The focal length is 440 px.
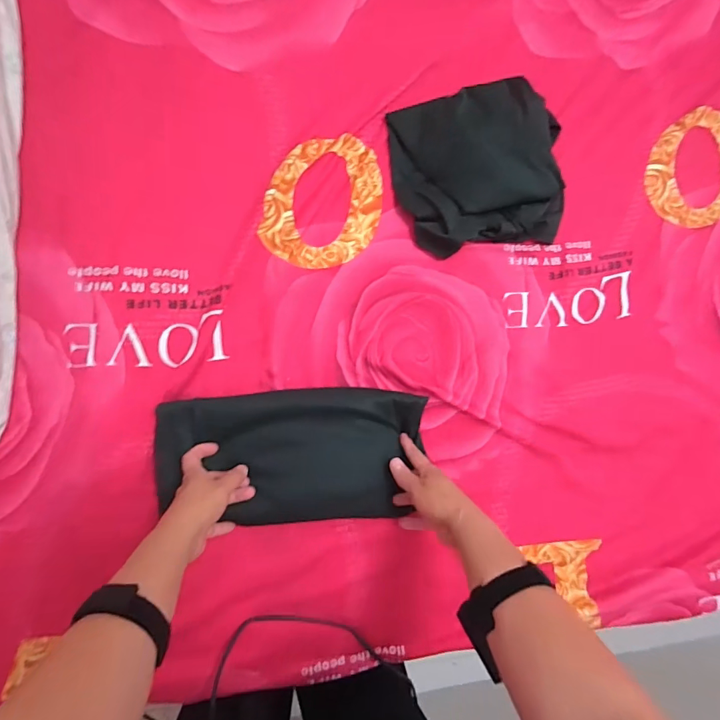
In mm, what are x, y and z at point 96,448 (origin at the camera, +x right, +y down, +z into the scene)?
(-313, 105, 519)

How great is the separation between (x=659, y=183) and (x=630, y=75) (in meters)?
0.16

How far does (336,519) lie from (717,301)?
0.65 metres

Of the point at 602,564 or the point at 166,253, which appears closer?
the point at 166,253

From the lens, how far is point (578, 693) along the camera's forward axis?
0.29 m

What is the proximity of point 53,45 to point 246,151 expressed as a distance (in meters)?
0.24

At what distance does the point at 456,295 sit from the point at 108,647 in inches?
20.57

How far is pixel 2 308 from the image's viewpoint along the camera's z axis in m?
0.48

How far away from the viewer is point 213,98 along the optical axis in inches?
22.59

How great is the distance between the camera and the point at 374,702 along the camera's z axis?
2.135 feet

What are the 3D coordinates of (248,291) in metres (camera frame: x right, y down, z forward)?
(-0.139, -0.086, 0.544)

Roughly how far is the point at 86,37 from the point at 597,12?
0.70 metres

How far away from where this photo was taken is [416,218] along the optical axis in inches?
22.90

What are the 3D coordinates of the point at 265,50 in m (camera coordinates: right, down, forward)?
(-0.126, -0.412, 0.582)

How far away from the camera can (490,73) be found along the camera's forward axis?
24.32 inches

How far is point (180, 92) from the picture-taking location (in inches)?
22.15

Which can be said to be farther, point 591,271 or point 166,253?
point 591,271

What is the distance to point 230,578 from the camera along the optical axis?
20.75 inches

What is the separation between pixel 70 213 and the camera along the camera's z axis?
1.773 ft

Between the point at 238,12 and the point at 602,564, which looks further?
the point at 602,564

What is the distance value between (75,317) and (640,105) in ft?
2.72
